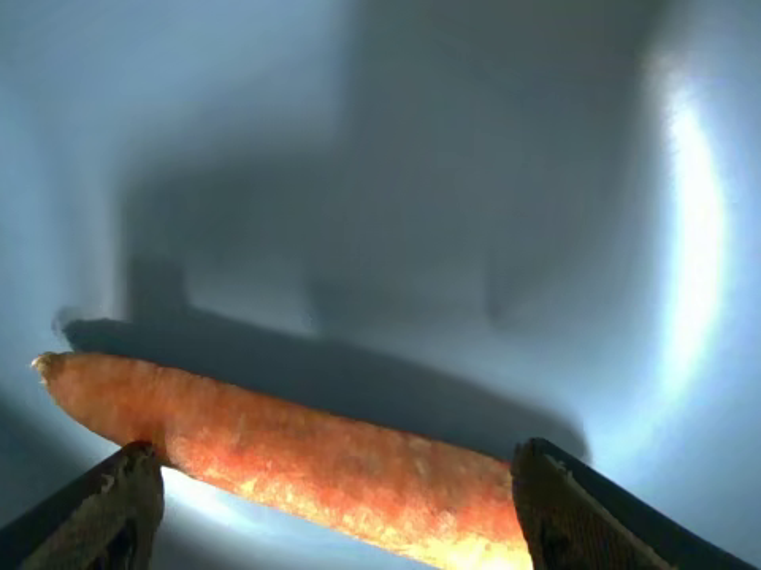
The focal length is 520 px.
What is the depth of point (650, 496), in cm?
12.4
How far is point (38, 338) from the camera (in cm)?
9.6
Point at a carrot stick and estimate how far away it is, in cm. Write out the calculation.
Pixel: (413, 493)
Opposite edges: (269, 506), (300, 406)
Size in pixels = √((300 − 269)² + (506 − 406)²) = 105 px
True size ≈ 2.0 cm
Depth = focal length × true size ÷ size in pixels = 520 × 2.0 ÷ 105 = 9.9 cm
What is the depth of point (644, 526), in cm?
6.1
